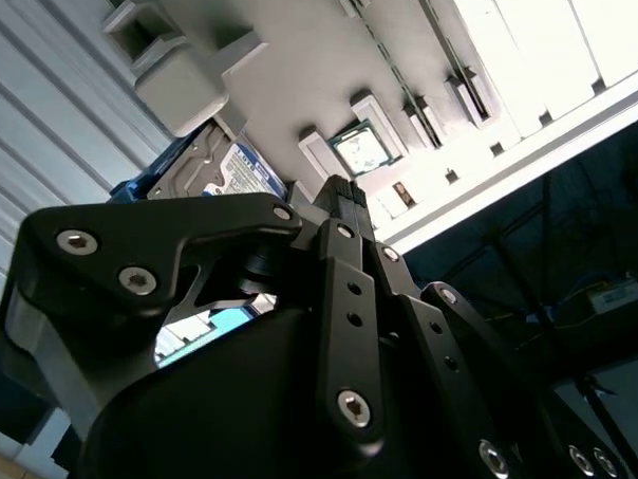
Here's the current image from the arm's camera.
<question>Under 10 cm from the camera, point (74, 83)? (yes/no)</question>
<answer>no</answer>
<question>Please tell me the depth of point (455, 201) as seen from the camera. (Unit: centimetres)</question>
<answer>35.7 cm</answer>
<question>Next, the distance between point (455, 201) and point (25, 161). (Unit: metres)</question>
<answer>0.365 m</answer>
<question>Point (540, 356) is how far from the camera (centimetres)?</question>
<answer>160.6 cm</answer>
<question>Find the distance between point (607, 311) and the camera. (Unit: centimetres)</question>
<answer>150.2 cm</answer>
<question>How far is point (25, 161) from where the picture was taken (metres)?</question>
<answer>0.345 m</answer>
